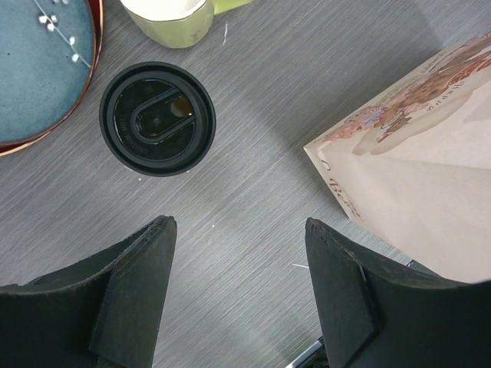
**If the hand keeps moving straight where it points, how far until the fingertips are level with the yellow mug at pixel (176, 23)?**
The forward offset of the yellow mug at pixel (176, 23) from the gripper's fingertips along the approach axis is 16.0 cm.

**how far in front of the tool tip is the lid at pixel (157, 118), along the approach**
Only counting the approach direction, the lid at pixel (157, 118) is forward of the fingertip plane by 10.2 cm.

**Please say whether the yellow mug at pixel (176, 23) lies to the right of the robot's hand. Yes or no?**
no

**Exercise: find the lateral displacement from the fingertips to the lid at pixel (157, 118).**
The left-right offset of the lid at pixel (157, 118) with respect to the end effector is 6.2 cm left.

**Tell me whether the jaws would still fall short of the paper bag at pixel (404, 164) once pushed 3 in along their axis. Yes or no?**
no

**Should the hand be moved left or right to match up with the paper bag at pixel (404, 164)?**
Compared with the jaws, the paper bag at pixel (404, 164) is off to the right.

